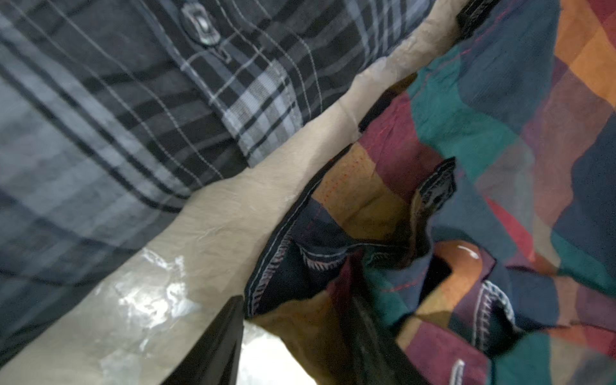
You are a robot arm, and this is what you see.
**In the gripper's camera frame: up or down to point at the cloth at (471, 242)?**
up

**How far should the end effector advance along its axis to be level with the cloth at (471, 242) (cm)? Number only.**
2.8

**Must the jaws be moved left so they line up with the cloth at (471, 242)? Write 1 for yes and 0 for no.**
0

